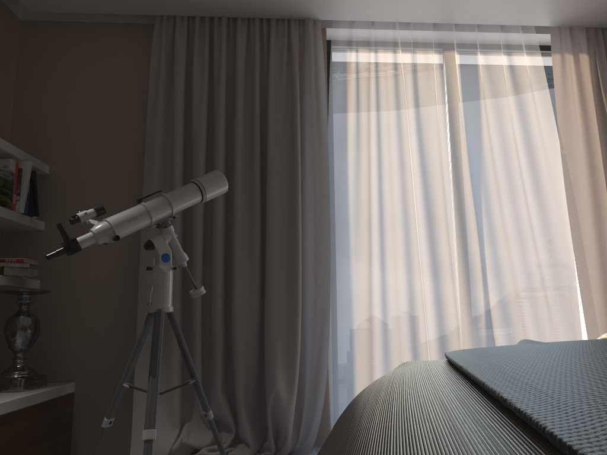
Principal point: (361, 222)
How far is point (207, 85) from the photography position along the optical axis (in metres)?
3.04

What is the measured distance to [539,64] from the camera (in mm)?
3350

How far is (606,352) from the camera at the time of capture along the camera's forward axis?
81cm

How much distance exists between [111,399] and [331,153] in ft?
5.96

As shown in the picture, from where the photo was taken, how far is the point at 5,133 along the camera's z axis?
2956 mm

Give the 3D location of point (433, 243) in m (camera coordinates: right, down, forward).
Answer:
(0.43, 0.12, 3.05)

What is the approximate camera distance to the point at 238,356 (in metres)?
2.66

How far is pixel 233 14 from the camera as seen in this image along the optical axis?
3.13 metres

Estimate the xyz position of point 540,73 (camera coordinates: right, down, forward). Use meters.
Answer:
(1.15, -0.95, 3.34)

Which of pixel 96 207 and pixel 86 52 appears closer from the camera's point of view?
pixel 96 207

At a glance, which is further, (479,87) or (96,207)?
(479,87)

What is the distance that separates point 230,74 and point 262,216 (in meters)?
0.90

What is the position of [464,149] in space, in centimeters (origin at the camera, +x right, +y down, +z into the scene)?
(63, -44, 315)

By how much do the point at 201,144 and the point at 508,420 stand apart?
273 centimetres

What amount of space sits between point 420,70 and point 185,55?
4.64 ft

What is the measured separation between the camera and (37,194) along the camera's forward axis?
2.78m

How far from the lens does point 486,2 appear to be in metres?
3.08

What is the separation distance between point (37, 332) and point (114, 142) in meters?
1.12

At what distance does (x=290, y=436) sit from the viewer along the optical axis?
2.60m

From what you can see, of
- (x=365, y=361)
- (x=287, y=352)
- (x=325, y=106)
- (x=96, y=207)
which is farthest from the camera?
(x=325, y=106)

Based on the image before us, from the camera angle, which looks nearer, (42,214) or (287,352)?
(287,352)

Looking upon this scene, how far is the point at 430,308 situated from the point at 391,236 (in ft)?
1.58

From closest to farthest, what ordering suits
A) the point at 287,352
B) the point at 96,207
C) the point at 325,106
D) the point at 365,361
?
the point at 96,207, the point at 287,352, the point at 365,361, the point at 325,106
